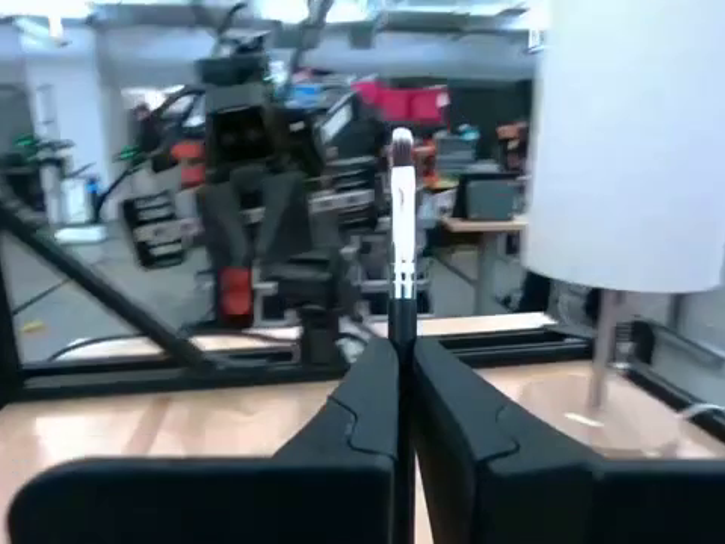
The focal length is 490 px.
Input: How far away from the viewer does the surface at x=381, y=375 sit? [m]
Output: 0.084
Input: How far is the surface at x=410, y=233 from me, looking through this camera? [m]
Output: 0.113
Input: What's the distance to the surface at x=553, y=322 from the camera position? [m]
Output: 0.729
Input: Determine whether the surface at x=242, y=445 is positioned at a distance of less than 0.7 meters from the camera.
Output: yes
Input: Tell me the distance from the viewpoint to the surface at x=697, y=40. [m]
Output: 0.326
Input: Of the surface at x=506, y=357 and the surface at x=89, y=86, which one is farther from the camera?
Output: surface at x=89, y=86
